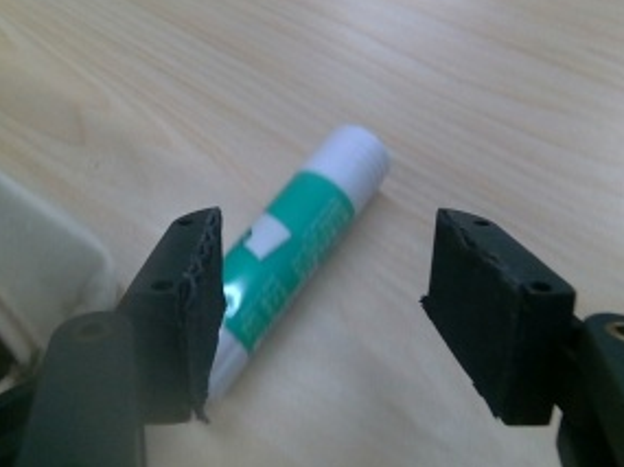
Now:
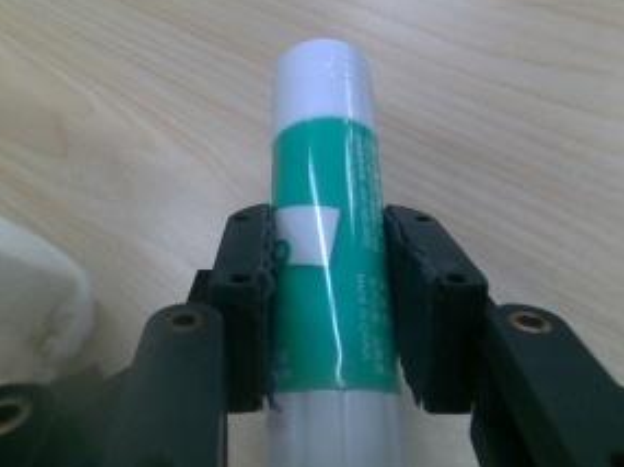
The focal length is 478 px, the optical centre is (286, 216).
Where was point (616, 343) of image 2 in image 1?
hidden
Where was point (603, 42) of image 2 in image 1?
[571, 86]
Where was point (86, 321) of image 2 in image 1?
[109, 295]
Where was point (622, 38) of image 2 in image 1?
[587, 84]
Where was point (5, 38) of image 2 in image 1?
[21, 28]
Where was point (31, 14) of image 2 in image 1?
[48, 7]
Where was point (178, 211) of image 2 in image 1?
[191, 204]
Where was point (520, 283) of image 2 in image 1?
hidden
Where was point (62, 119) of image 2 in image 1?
[79, 110]
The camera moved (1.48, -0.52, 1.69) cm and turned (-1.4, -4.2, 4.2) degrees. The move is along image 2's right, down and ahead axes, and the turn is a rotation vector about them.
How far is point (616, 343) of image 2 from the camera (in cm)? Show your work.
Same point in image 1: hidden, so can't triangulate
Estimated depth ≈ 12.4 cm
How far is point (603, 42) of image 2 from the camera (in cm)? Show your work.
Same point in image 1: (571, 86)
Lens distortion: small
Without the rotation = (571, 86) rotated by (1.4, 4.2, -4.2) degrees = (612, 44)
Disparity in x = 612 - 603 = 9 px, too small to triangulate
Estimated depth ≈ 18.3 cm
